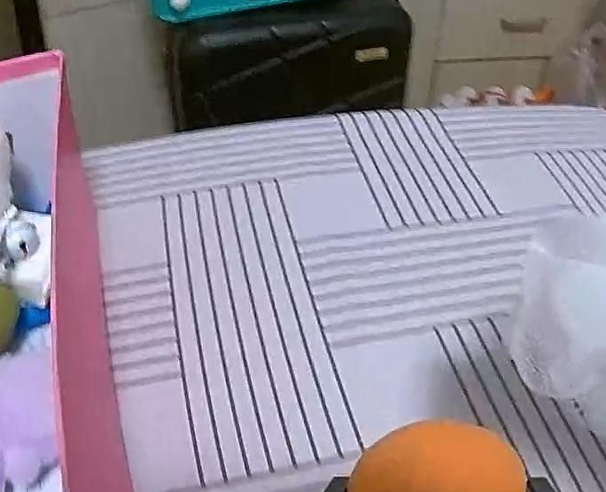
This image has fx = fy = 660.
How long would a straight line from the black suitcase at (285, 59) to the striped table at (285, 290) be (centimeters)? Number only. 63.3
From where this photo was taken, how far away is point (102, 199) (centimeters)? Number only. 40.3
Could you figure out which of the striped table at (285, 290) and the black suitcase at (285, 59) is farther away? black suitcase
